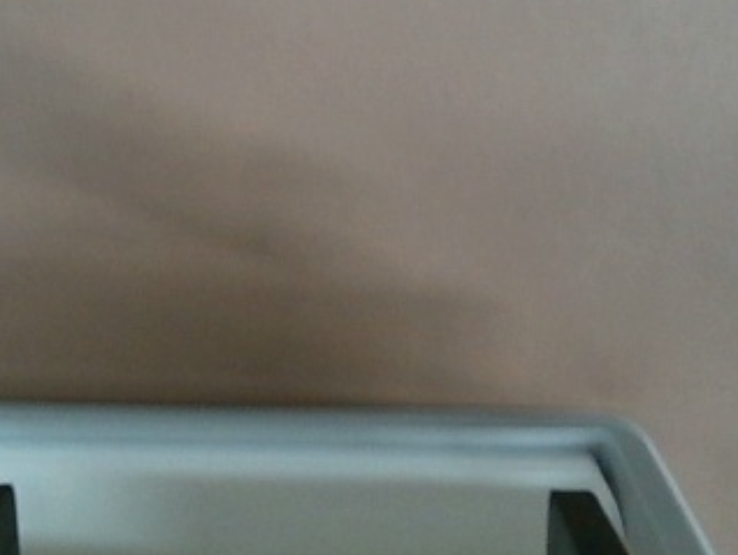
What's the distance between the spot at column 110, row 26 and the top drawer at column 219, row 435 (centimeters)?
13.3
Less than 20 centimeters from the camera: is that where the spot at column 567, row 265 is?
No.
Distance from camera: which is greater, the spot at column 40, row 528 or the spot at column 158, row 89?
spot at column 40, row 528
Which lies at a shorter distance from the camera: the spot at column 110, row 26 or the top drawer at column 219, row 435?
spot at column 110, row 26
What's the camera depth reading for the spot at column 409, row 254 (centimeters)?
28.4
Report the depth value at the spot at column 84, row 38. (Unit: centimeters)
25.1
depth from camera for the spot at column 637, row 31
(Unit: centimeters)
25.2
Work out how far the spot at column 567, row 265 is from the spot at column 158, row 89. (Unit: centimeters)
13.7
